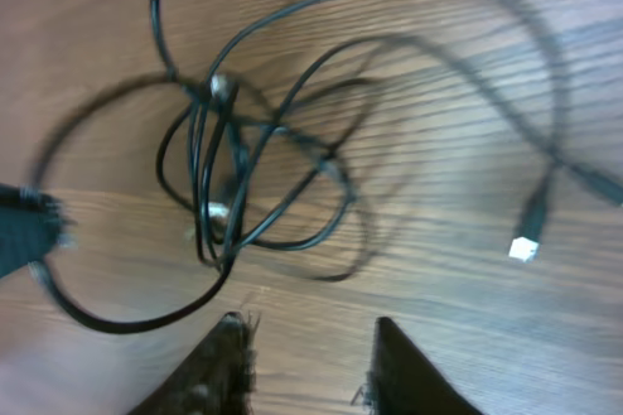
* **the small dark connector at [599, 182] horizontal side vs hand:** right
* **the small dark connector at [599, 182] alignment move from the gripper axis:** 6.7 inches to the right, then 1.1 inches down
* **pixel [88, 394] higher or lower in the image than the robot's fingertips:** lower
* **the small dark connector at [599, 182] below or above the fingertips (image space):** above
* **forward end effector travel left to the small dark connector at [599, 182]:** 6.0 inches
